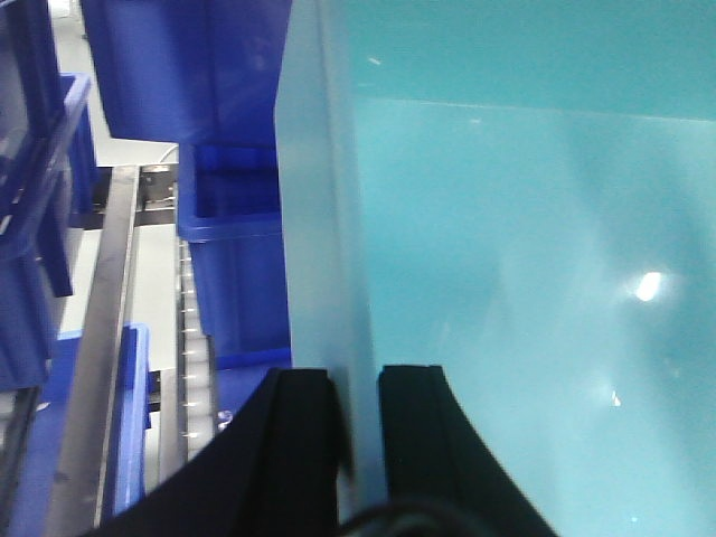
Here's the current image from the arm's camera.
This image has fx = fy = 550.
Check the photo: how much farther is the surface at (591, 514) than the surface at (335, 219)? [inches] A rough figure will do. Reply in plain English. Around 3 in, I think.
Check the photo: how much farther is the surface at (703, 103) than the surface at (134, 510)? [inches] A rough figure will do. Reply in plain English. Around 7 in, I think.
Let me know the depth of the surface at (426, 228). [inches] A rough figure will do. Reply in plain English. Approximately 9 in.
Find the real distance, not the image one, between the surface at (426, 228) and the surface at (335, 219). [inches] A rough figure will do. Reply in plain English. Estimated: 4 in.
